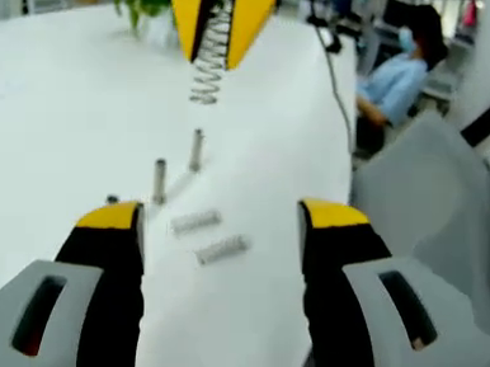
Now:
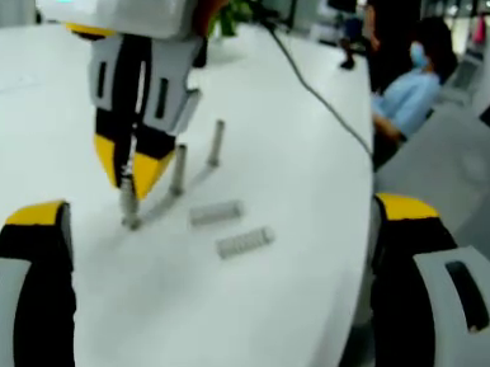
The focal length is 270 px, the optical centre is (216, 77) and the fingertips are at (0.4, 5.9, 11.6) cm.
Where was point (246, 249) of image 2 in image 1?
[224, 256]
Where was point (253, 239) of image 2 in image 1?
[230, 246]
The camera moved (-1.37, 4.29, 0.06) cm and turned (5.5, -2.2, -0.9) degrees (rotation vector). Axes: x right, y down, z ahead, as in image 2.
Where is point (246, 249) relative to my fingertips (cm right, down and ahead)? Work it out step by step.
Same point in image 1: (224, 256)
Lens distortion: too large to triangulate
Estimated depth ≈ 20.1 cm
Right of the camera ≈ 2.6 cm
Down from the camera ≈ 15.0 cm
Offset = (right, down, depth) − fingertips = (2.6, 15.0, 20.1) − (0.4, 5.9, 11.6) = (2.2, 9.1, 8.5) cm
If I closed now, would that point be between the fingertips? no
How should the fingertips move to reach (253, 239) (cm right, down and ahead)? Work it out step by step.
Same point in image 1: (230, 246)
Lens distortion: too large to triangulate
Estimated depth ≈ 21.4 cm
Right of the camera ≈ 3.4 cm
Down from the camera ≈ 14.8 cm
Offset = (right, down, depth) − fingertips = (3.4, 14.8, 21.4) − (0.4, 5.9, 11.6) = (3.0, 8.9, 9.8) cm
If I closed now, would that point be between the fingertips? no
